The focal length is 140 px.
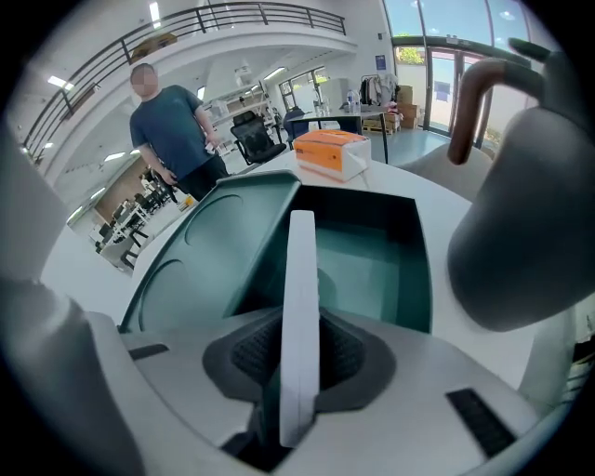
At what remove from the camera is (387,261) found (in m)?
0.139

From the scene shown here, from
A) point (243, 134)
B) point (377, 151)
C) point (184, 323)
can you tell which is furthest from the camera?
point (377, 151)

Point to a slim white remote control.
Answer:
[299,308]

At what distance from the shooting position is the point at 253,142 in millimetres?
1759

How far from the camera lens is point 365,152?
0.761 ft

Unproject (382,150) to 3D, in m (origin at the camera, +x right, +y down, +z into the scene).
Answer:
(1.436, -1.573, 2.030)

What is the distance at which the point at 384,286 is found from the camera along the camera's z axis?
0.407 ft

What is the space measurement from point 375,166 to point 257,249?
0.995ft

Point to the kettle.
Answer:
[525,224]

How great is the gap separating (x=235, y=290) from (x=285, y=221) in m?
0.074

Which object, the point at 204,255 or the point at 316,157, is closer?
the point at 204,255

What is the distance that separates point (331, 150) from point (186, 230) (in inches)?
9.88

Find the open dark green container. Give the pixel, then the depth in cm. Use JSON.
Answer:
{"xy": [376, 271], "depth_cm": 13.6}

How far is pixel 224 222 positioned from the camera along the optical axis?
0.133m

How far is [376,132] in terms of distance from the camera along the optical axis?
2675mm

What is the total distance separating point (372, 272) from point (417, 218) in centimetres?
6.9

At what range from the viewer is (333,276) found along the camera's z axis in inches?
5.64

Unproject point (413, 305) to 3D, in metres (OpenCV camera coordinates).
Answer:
(0.086, 0.051, 0.085)

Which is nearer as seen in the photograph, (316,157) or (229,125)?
(316,157)

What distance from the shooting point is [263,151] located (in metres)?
1.834
